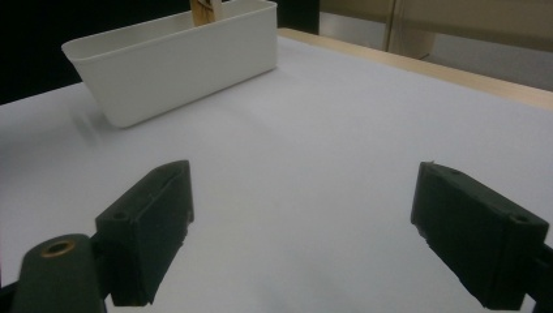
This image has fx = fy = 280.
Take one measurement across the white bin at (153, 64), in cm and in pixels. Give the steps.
Physical span ≈ 25.7 cm
Opposite edges: (88, 86), (275, 39)
Apparent span = √((275 - 88)² + (86 - 39)²) = 193 px
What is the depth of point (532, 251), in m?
0.065
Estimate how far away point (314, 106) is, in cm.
36.4
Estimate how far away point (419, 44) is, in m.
1.945
